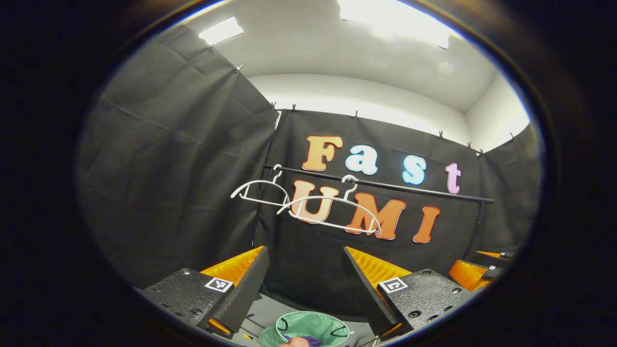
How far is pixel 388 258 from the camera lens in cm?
78.7

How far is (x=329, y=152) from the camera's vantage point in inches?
40.51

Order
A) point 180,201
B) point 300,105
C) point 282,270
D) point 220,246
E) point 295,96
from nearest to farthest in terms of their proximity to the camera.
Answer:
1. point 180,201
2. point 220,246
3. point 282,270
4. point 300,105
5. point 295,96

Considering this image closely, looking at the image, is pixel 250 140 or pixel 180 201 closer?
pixel 180 201

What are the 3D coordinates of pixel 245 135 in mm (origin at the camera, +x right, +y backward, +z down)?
(-438, -983, -322)

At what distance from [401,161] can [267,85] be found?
2.13 metres

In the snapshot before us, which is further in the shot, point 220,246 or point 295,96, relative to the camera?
point 295,96

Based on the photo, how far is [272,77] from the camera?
189.9 centimetres

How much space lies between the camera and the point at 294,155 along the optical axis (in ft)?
3.58

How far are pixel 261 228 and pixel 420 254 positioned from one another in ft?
3.83

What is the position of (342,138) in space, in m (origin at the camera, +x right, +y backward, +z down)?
(0.243, -1.041, -0.302)

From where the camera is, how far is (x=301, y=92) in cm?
170.4

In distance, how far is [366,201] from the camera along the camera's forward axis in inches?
35.68

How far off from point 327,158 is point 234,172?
62.4cm

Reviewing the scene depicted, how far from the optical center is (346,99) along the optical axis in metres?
1.52

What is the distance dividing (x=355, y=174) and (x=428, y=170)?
0.55 metres

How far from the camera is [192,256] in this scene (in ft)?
1.91
